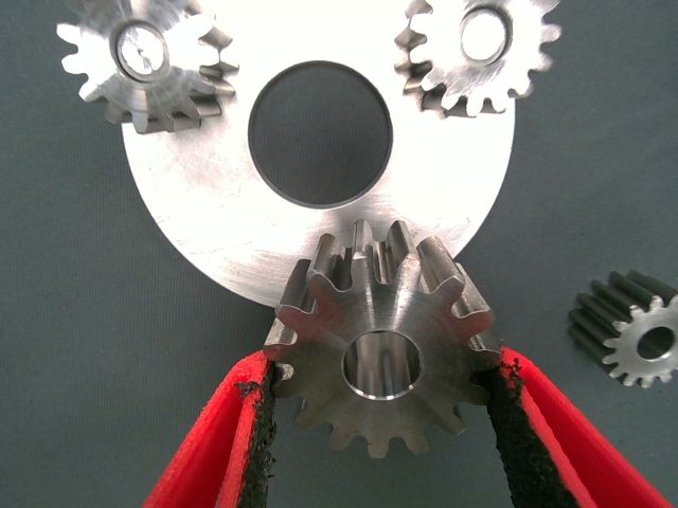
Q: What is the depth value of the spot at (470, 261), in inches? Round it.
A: Depth: 7 in.
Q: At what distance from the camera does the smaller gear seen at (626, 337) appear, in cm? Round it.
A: Depth: 16 cm.
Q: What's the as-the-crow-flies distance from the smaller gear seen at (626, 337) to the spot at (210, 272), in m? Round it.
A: About 0.16 m, straight-line.
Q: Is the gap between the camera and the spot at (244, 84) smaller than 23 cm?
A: Yep.
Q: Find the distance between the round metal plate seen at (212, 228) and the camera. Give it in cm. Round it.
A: Its depth is about 15 cm.
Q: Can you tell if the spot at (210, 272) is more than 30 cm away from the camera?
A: Nope.
